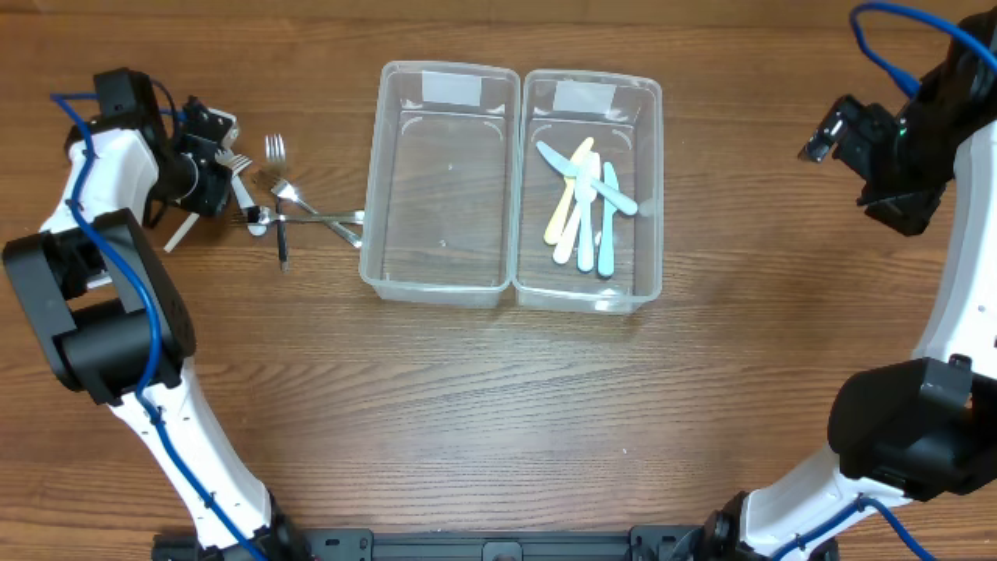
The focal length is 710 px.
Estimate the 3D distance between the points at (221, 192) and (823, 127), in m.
0.675
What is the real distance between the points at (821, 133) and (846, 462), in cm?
32.0
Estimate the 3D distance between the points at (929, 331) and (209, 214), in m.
0.758
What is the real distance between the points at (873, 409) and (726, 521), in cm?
28.2
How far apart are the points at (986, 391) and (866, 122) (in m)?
0.300
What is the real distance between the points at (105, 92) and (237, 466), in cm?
42.1
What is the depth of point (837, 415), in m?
0.535
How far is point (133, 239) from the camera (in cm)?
52.4
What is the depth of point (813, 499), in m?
0.580
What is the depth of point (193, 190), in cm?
84.5
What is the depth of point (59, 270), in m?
0.550
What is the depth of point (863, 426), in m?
0.489
